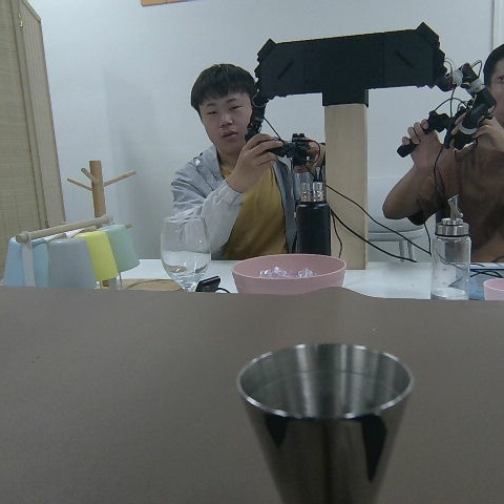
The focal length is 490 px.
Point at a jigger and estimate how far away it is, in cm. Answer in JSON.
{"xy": [323, 403], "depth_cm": 15.4}
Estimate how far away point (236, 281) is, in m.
0.794
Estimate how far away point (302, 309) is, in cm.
56.6
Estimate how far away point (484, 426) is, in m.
0.312
